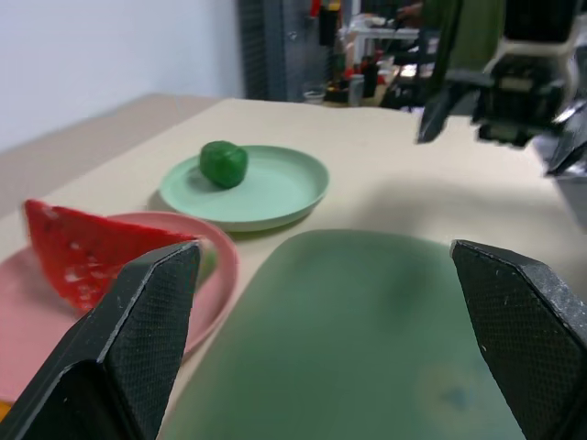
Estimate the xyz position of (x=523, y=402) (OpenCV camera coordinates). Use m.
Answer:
(0.044, 0.035, 0.069)

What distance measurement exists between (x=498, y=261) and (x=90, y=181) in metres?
0.513

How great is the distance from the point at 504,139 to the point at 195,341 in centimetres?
26.1

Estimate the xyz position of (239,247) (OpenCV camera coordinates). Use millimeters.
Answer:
(-51, 24, 341)

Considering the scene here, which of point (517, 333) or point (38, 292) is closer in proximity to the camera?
point (517, 333)

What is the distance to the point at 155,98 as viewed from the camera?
850mm

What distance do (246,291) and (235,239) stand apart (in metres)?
0.079

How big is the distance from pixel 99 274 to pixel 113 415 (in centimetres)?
22.8

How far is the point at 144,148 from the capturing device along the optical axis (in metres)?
0.570

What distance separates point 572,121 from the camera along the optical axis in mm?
215

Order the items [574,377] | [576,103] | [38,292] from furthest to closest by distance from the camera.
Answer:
1. [38,292]
2. [576,103]
3. [574,377]

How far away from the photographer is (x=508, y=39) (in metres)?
0.231

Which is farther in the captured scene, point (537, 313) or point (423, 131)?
point (423, 131)

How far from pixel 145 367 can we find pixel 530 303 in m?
0.073

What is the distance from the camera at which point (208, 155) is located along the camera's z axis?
419 millimetres

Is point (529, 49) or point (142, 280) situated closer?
point (142, 280)

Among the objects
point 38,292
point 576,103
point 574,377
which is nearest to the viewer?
point 574,377

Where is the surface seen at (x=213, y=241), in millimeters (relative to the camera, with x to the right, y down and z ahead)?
(-72, 18, 322)

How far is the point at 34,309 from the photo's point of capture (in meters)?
0.270

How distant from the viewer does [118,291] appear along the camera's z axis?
0.224 ft

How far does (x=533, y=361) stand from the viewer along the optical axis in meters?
0.066

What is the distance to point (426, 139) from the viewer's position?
0.806ft

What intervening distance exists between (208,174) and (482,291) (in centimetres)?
38.0
